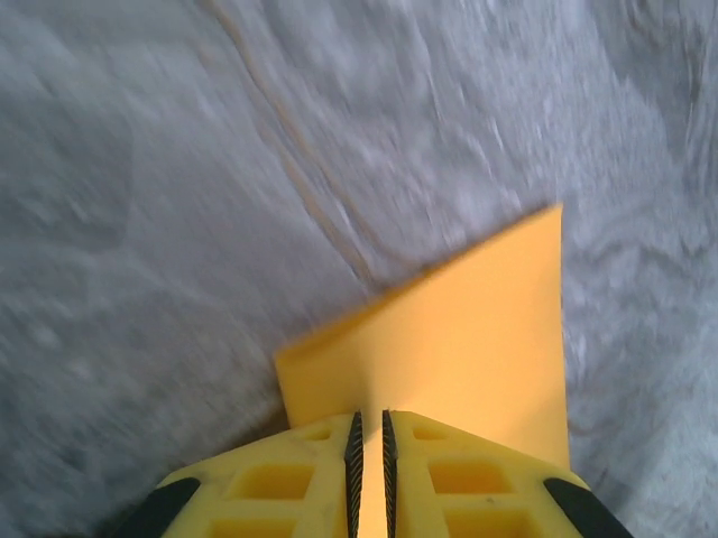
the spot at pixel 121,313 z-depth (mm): 64
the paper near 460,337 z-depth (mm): 112
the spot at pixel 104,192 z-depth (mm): 61
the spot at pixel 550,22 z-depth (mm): 114
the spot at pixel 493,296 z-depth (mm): 118
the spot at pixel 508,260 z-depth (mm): 119
